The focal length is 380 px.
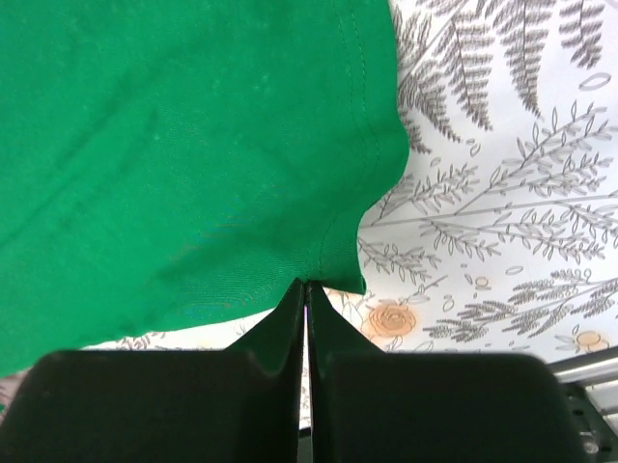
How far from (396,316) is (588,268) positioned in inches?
3.88

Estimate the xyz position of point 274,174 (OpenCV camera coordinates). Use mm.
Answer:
(-17, -30, 186)

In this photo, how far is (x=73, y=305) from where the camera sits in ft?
0.89

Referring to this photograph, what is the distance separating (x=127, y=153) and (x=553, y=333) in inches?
9.74

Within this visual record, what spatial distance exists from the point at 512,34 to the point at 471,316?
141mm

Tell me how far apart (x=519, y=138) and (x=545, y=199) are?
0.104 feet

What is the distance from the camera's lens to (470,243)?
186 mm

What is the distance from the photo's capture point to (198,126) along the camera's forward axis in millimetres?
182

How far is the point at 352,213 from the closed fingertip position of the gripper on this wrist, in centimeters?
5.8

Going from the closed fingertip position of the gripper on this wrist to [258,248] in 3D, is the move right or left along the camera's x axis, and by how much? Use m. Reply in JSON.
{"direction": "left", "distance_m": 0.027}

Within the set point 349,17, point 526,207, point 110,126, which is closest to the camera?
point 349,17

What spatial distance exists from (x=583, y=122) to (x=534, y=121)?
1.8 cm

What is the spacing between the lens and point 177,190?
20.5cm

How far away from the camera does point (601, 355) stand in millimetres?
205

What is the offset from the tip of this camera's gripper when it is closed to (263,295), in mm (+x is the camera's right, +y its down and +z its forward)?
(-26, 17, 77)

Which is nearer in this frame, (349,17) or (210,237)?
(349,17)

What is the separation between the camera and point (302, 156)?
179 millimetres

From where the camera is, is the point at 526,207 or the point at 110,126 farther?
the point at 110,126

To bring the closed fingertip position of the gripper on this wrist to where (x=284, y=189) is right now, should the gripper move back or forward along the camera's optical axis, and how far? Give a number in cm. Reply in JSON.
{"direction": "forward", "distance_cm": 4.0}

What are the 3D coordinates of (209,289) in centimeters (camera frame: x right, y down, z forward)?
(-6.3, 3.4, 23.7)

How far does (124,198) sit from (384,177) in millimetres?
145

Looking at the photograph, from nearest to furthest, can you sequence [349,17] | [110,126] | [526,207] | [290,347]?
1. [290,347]
2. [349,17]
3. [526,207]
4. [110,126]

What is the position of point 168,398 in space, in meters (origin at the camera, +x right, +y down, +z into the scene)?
(-0.012, 0.014, 0.031)

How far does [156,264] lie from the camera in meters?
0.23

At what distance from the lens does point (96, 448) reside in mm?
29

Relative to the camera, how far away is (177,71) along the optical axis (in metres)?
0.17

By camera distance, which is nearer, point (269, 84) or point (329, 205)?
point (269, 84)
